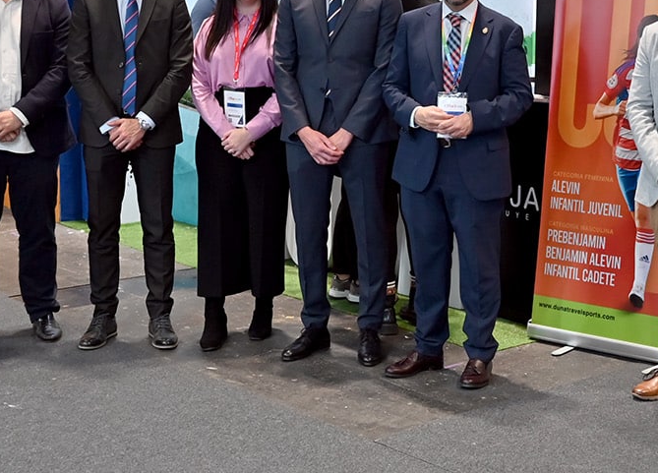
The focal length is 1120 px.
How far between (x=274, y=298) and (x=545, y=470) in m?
2.14

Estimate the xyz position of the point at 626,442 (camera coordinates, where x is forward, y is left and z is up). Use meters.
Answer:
(3.40, -0.89, -0.61)

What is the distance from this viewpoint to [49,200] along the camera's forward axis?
14.7 feet

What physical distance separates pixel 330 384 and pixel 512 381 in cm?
63

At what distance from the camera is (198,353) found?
170 inches

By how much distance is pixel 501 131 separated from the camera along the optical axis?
3780 mm

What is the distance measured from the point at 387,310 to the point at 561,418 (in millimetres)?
1204

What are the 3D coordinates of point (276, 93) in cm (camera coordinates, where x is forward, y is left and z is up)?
(408, 19, 52)

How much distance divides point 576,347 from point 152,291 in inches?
64.7

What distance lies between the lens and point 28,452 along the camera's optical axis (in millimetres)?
3418

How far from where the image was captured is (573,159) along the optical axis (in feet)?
13.8

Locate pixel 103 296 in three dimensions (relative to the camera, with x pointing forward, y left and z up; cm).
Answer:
(447, 87, -23)

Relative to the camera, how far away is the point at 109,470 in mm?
3265

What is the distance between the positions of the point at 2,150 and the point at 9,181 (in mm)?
202

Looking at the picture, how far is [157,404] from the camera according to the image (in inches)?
149

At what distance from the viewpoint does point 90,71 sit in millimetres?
4310

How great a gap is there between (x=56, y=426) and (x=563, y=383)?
1.68m

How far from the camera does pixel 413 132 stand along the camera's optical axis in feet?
12.7
